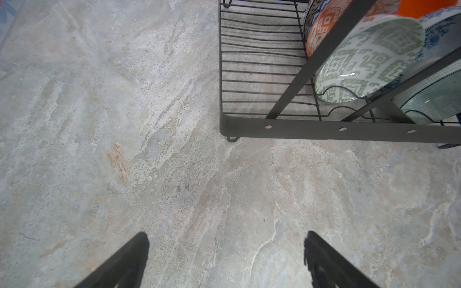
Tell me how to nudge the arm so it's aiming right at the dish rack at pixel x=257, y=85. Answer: 2.0 inches right / 2.0 inches up.
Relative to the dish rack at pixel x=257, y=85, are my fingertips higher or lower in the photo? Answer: Lower.
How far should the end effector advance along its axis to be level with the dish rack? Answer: ~8.9 inches.
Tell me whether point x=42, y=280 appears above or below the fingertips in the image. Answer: Below.
